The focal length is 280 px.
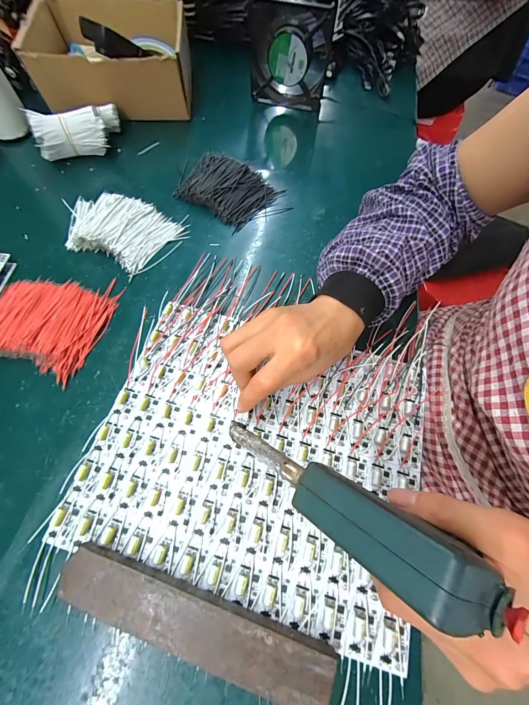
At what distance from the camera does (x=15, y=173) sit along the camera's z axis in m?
0.422

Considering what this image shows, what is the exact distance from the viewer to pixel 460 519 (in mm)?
155

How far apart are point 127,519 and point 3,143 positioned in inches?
23.50

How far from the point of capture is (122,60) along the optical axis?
403 mm

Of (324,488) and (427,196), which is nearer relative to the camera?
(324,488)

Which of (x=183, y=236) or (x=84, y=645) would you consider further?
(x=183, y=236)

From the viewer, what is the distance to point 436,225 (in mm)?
293

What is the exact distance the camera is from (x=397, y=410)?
0.910 ft

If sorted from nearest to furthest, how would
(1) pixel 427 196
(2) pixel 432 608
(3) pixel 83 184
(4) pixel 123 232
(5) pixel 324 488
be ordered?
1. (2) pixel 432 608
2. (5) pixel 324 488
3. (1) pixel 427 196
4. (4) pixel 123 232
5. (3) pixel 83 184

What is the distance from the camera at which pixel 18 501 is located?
0.791 feet

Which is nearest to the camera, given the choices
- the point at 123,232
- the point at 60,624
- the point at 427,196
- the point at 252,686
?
the point at 252,686

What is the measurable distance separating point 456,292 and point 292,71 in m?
0.549

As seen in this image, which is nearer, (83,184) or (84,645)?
(84,645)

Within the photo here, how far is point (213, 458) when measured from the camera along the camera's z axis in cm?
25.7

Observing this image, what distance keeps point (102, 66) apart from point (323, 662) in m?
0.708

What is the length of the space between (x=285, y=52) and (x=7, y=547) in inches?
26.90

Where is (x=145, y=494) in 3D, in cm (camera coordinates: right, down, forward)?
(-10.1, 12.1, 24.3)

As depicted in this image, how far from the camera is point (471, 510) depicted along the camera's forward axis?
0.156 meters

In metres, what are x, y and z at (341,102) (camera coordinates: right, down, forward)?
(0.134, -0.436, 0.495)

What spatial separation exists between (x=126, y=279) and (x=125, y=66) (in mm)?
332

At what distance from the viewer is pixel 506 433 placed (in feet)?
0.637

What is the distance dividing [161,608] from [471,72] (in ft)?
4.404

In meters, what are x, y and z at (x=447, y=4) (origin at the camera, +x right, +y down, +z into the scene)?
(0.482, -0.921, 0.751)
